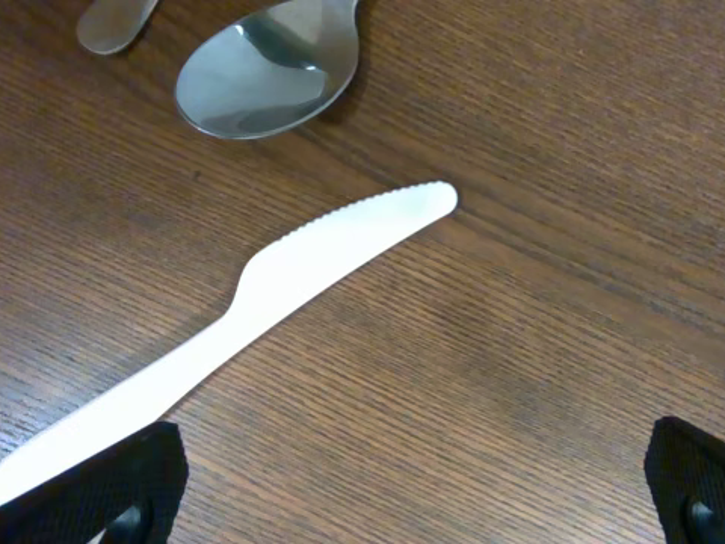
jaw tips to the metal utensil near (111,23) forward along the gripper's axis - 11.8 centimetres
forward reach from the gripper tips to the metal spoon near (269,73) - 9.1 centimetres
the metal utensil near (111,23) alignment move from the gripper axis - left by 10.7 centimetres / up by 7.6 centimetres
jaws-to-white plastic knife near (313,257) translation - left by 3.4 centimetres / up by 0.6 centimetres / forward by 7.6 centimetres
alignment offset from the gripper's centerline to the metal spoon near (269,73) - left by 4.6 centimetres / up by 6.1 centimetres
